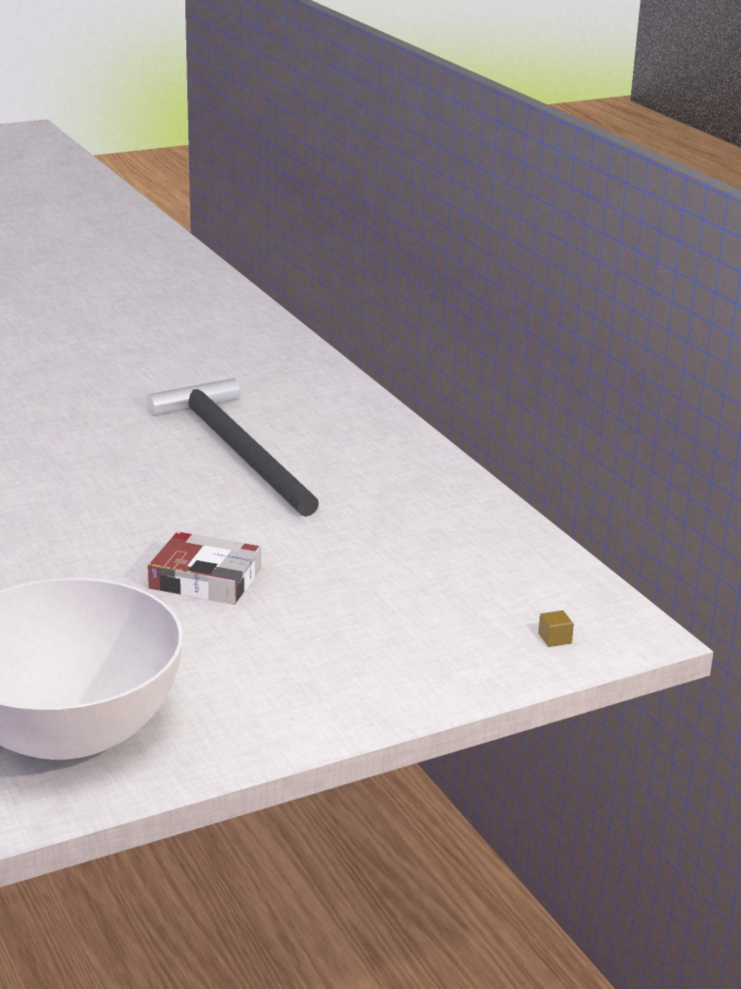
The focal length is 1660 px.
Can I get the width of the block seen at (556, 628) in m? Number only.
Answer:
0.03
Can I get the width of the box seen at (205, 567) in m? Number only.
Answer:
0.10
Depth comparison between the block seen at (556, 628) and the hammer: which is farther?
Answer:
hammer
